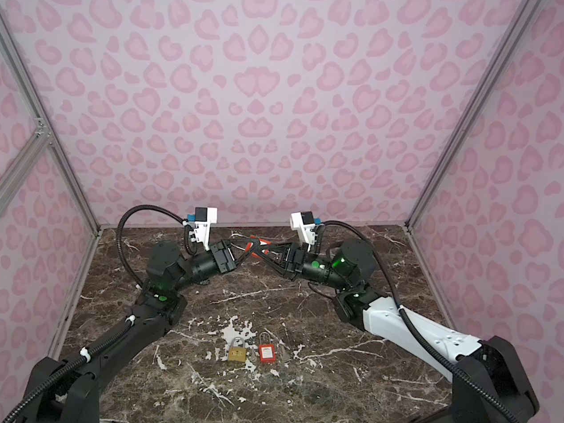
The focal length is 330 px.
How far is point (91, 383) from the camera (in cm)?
43.3
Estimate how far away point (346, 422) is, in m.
0.806
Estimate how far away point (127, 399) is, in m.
0.845
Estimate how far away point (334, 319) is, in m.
0.986
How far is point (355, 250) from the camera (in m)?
0.607
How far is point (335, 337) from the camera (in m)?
0.947
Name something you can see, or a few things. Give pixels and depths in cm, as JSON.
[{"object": "brass padlock silver shackle", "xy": [237, 353], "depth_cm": 90.2}]
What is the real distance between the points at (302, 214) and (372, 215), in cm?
65.0
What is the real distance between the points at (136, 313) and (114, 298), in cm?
49.9
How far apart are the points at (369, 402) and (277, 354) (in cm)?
25.3
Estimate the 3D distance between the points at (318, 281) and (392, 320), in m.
0.160
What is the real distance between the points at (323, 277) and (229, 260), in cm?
19.2
